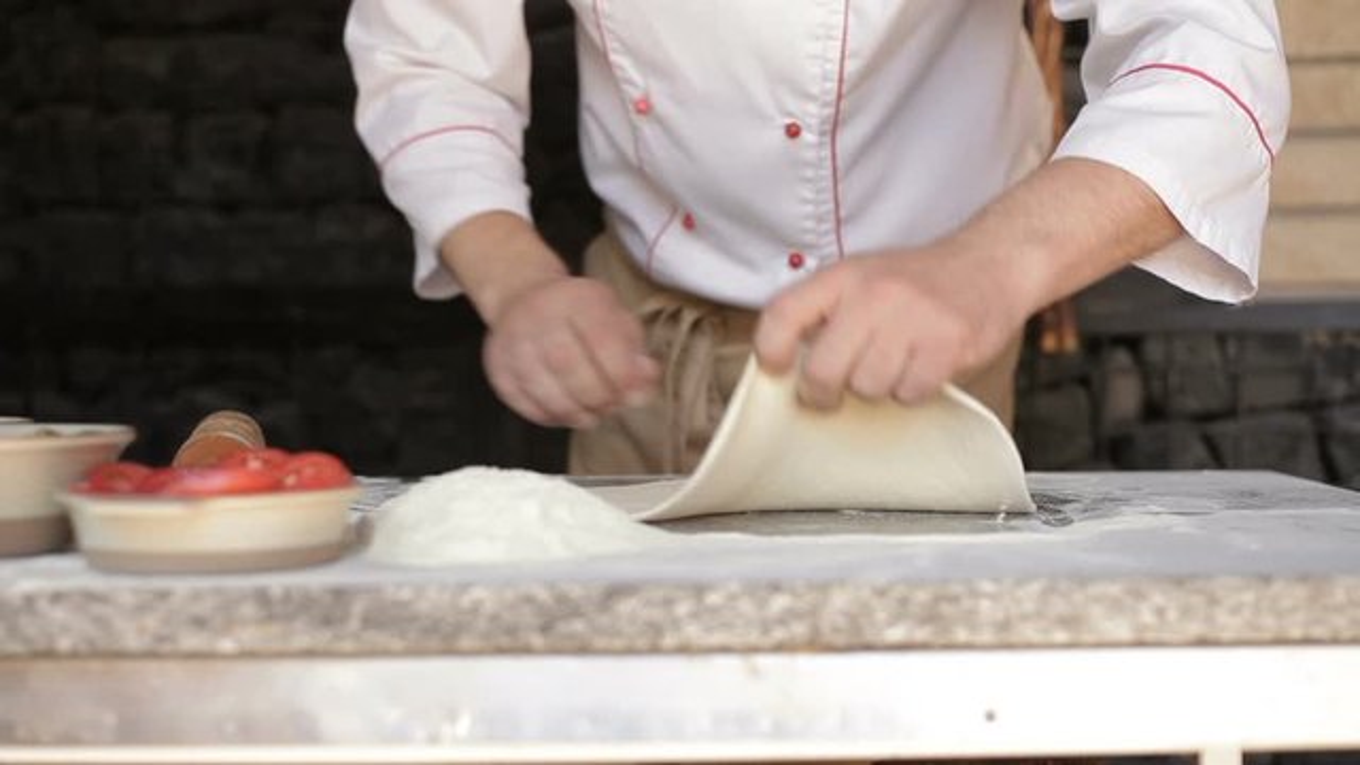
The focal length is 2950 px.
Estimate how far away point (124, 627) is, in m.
1.43
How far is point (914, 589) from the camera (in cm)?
142.8
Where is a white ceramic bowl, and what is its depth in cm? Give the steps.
Position in the image: (211, 530)
Edge pixels: (77, 534), (347, 528)
Span in pixels = √((347 − 77)² + (534 − 528)²) = 270 px
Physical span ≈ 13.5 cm
Distance = focal length × physical span ÷ span in pixels = 2950 × 13.5 ÷ 270 = 147.5 cm
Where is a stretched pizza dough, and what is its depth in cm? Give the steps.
Position in the image: (842, 457)
Edge pixels: (600, 491), (1016, 449)
Span in pixels = √((1016 − 600)² + (491 − 449)²) = 418 px
Physical span ≈ 24.5 cm
Distance = focal length × physical span ÷ span in pixels = 2950 × 24.5 ÷ 418 = 172.9 cm
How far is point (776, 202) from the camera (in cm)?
216.2
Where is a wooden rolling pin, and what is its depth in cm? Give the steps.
Position in the image: (219, 438)
Edge pixels: (171, 464), (258, 423)
Span in pixels = √((258 − 171)² + (464 − 423)²) = 96 px
Physical span ≈ 5.6 cm
Distance = focal length × physical span ÷ span in pixels = 2950 × 5.6 ÷ 96 = 172.1 cm
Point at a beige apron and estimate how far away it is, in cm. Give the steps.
Position in the image: (700, 377)
Edge pixels: (572, 436), (1014, 372)
Span in pixels = √((1014 − 572)² + (436 − 372)²) = 447 px
Physical span ≈ 33.3 cm
Distance = focal length × physical span ÷ span in pixels = 2950 × 33.3 ÷ 447 = 219.8 cm
